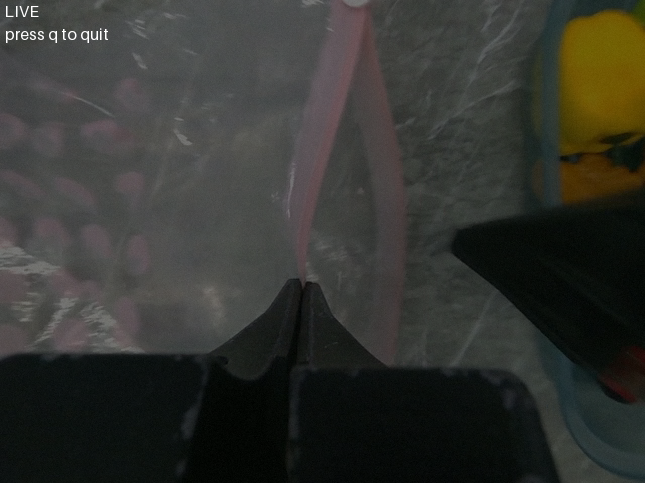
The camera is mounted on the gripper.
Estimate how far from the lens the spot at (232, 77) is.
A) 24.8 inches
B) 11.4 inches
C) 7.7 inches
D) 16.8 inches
B)
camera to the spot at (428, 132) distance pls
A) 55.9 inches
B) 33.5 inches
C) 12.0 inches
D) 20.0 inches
C)
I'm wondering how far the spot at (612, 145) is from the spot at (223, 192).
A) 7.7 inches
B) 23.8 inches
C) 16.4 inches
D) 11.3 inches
D)
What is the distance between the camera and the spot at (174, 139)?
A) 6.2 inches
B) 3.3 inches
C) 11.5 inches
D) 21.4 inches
C)
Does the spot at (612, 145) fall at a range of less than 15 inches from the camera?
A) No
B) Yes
B)
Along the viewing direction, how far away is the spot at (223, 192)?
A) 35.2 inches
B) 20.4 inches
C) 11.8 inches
C)
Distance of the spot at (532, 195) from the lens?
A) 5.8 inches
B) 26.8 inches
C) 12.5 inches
C)
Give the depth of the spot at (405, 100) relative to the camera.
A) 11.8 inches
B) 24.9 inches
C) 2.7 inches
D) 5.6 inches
A)
